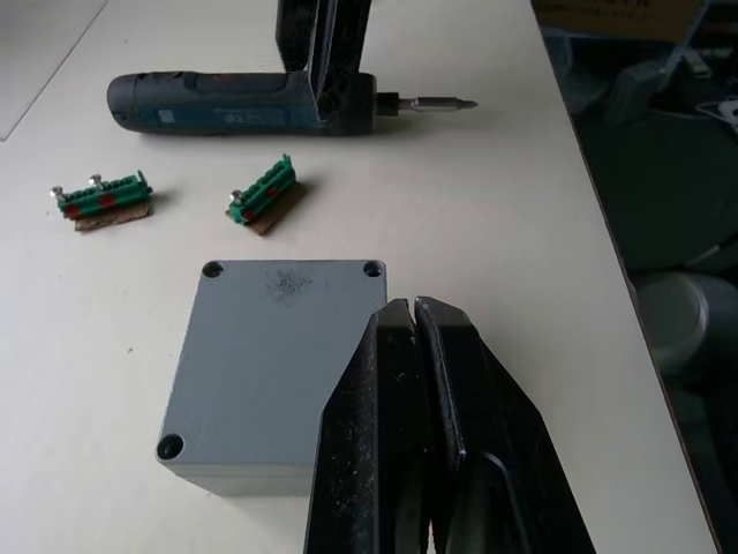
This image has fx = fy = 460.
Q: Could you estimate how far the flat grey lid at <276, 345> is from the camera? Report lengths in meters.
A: I'd say 0.160 meters.
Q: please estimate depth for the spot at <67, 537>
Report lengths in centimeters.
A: Estimated at 17.5 centimeters.
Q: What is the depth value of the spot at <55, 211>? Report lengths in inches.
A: I'd say 10.7 inches.
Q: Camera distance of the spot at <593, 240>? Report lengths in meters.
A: 0.252 meters or so.
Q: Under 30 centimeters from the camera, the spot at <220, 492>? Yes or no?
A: Yes
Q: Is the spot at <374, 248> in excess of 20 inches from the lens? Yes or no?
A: No
